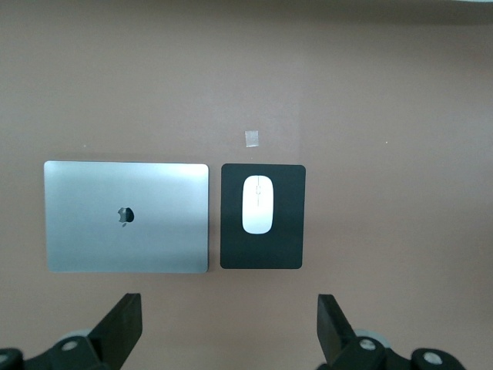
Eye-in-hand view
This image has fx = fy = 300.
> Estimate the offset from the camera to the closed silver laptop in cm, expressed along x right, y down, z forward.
[-22.9, 5.4, 56.1]
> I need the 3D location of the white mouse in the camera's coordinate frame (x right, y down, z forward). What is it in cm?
[1.9, 3.3, 58.3]
